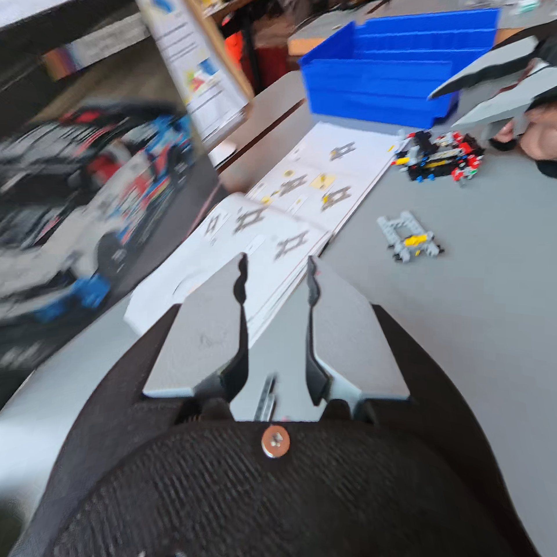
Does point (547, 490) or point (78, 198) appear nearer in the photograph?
point (547, 490)

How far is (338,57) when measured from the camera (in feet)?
1.803

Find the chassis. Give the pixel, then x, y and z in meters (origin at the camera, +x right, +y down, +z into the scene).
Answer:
(437,156), at (0.233, -0.179, 0.343)

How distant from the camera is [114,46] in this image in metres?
0.222

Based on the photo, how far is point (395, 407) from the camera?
0.060m

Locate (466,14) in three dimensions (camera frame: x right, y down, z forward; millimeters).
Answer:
(347, -486, 430)

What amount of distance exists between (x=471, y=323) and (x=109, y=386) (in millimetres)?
306

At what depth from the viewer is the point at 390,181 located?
1.241 feet

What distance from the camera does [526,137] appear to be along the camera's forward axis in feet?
1.034

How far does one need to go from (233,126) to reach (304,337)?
418 mm

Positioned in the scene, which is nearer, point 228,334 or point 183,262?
point 228,334

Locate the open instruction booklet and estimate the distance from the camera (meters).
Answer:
(301,195), 0.395 meters

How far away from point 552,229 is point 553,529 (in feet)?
0.969

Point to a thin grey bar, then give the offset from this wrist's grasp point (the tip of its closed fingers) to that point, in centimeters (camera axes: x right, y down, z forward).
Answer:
(267, 395), offset (-1.1, 13.4, 8.7)

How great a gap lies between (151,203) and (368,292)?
1.020 feet

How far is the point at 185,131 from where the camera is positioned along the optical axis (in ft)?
0.997

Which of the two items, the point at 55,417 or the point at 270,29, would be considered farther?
the point at 270,29

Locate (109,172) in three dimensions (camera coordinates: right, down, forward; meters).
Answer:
(-0.196, -0.123, 0.271)

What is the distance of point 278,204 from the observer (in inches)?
15.63

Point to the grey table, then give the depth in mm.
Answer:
(452,331), 243 mm

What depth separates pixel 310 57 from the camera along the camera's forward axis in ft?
1.598
